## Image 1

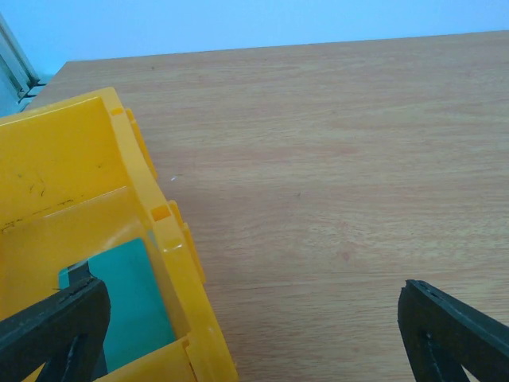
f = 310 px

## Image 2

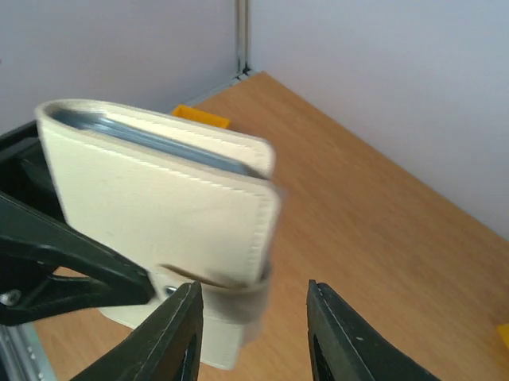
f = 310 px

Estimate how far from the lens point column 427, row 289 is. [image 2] 20.1 inches
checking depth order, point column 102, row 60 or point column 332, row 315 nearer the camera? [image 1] Point column 332, row 315
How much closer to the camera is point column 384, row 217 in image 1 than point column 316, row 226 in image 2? 14.3 inches
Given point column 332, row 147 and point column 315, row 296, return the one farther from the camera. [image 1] Point column 332, row 147
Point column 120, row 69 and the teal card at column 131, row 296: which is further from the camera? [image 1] Point column 120, row 69
